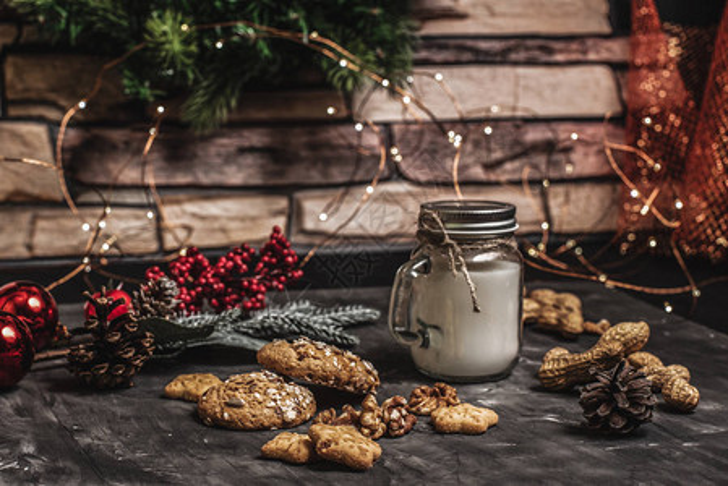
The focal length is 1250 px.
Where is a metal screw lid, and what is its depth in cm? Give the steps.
Pixel: (472, 217)
Endpoints: (420, 214), (518, 224)
Size in pixels = √((518 - 420)² + (224 - 214)²) = 99 px
True size ≈ 7.0 cm
Distance from the camera = focal length · true size / size in pixels = 1250 · 7.0 / 99 = 88.4 cm
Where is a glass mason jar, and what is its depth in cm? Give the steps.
Pixel: (461, 292)
Endpoints: (454, 379), (467, 201)
Size in pixels = √((467 - 454)² + (379 - 201)²) = 178 px
True size ≈ 12.9 cm
Distance from the camera = focal length · true size / size in pixels = 1250 · 12.9 / 178 = 90.6 cm
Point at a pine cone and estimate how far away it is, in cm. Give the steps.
Pixel: (111, 347)
Endpoints: (101, 387), (120, 298)
Size in pixels = √((120 - 101)² + (387 - 298)²) = 91 px
True size ≈ 6.6 cm
Distance from the camera = focal length · true size / size in pixels = 1250 · 6.6 / 91 = 90.7 cm
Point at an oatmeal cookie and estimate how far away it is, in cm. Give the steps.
Pixel: (320, 365)
Endpoints: (260, 350), (378, 379)
Size in pixels = √((378 - 260)² + (379 - 350)²) = 122 px
True size ≈ 8.4 cm
Distance from the camera = focal length · true size / size in pixels = 1250 · 8.4 / 122 = 86.1 cm
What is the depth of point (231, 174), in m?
1.318
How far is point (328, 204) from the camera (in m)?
1.350
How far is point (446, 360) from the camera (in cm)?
90.5
